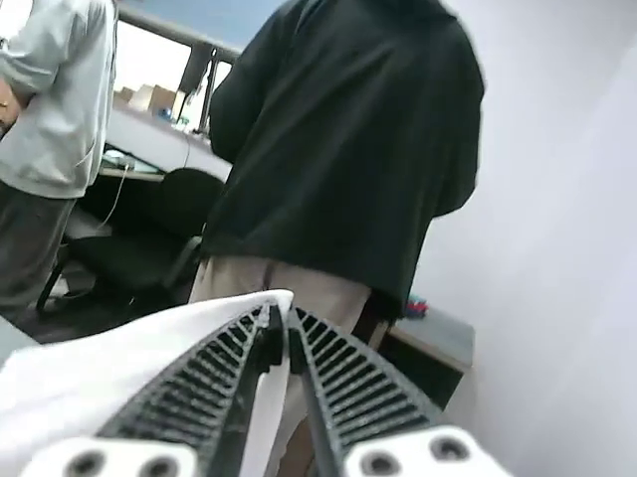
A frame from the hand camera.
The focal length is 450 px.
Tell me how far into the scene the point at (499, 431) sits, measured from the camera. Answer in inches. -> 60.9 in.
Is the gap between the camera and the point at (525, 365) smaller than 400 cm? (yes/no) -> Yes.
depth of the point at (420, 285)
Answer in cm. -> 165.9 cm.
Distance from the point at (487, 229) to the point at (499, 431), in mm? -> 694 mm.
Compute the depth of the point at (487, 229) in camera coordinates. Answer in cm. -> 158.3 cm.
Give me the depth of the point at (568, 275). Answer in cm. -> 148.2 cm.
